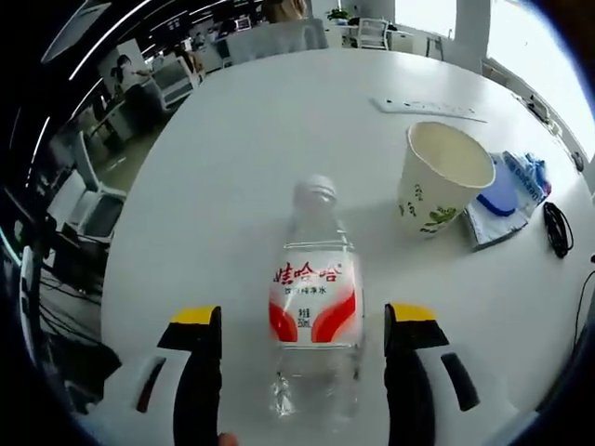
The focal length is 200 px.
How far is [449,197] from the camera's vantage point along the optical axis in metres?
0.09

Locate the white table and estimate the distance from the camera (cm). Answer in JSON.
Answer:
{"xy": [242, 158], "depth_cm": 22.9}

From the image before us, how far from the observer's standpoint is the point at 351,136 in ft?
0.74

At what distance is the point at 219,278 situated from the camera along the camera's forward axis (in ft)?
0.51

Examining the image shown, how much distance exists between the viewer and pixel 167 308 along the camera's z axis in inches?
5.62

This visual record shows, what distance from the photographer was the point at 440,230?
0.441 feet

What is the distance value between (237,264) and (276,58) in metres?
0.73

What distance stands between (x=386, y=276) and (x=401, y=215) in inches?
2.14

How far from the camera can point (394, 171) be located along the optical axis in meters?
0.19

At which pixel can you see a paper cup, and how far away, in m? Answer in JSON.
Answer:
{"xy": [443, 182], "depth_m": 0.087}

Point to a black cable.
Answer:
[554,228]

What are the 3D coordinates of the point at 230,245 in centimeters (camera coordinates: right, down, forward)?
(-6.7, 2.3, 17.0)

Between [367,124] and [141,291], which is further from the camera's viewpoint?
[367,124]

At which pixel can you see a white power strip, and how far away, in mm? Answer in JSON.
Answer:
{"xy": [428, 110], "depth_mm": 256}

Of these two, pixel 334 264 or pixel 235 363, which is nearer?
pixel 334 264

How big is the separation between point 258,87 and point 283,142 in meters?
0.25

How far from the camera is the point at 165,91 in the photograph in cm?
143.4

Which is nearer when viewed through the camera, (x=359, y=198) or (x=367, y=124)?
(x=359, y=198)

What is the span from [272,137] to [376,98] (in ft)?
0.65

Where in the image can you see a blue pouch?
(506, 190)

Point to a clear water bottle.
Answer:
(314, 307)

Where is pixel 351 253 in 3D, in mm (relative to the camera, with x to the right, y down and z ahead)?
(27, 18, 104)

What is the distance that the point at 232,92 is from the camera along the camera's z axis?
0.37 meters
